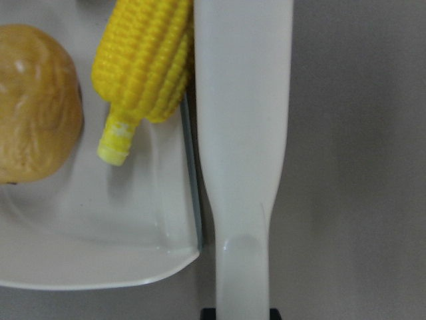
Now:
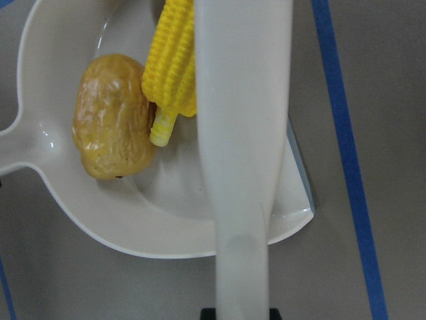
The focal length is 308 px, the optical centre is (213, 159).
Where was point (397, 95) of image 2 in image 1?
hidden
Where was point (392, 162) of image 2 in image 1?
hidden
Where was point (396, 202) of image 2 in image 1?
hidden
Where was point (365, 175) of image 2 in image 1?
hidden
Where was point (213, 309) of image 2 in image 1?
on the gripper
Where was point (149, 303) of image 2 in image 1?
out of view
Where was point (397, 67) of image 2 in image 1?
hidden
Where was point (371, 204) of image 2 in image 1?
hidden
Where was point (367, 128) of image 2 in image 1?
hidden
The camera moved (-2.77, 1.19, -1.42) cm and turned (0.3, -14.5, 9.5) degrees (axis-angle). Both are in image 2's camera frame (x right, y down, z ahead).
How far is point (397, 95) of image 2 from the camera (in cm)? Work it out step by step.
In image 1: hidden, so can't triangulate
Depth ≈ 18.7 cm
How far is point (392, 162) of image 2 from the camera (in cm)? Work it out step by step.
In image 1: hidden, so can't triangulate
Depth ≈ 19.3 cm
